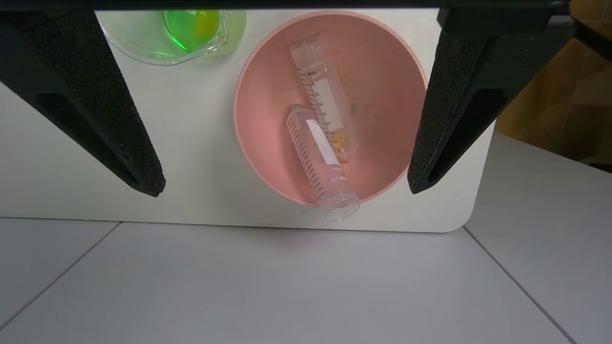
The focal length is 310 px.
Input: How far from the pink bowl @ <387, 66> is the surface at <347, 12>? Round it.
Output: about 7 cm
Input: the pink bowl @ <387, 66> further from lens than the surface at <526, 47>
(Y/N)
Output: Y
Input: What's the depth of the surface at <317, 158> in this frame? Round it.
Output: about 26 cm
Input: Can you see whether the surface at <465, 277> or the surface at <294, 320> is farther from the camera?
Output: the surface at <465, 277>
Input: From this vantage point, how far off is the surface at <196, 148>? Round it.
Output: about 32 cm
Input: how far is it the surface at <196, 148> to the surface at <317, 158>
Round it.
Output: about 14 cm
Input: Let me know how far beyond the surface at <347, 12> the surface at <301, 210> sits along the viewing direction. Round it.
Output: about 14 cm
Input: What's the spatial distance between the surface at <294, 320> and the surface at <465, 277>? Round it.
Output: about 17 cm
